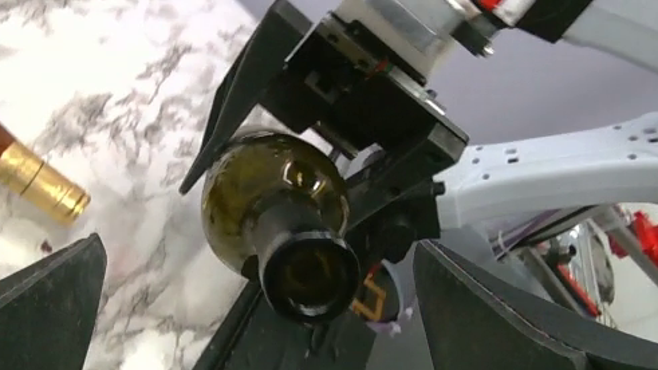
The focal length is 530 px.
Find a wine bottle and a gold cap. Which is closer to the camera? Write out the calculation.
Wine bottle: at (275, 205), depth ≈ 19.0 cm
Gold cap: at (19, 169), depth ≈ 34.3 cm
Depths: 19.0 < 34.3
Answer: wine bottle
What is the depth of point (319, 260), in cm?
15.6
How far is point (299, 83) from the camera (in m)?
0.299
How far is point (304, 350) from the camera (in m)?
0.470
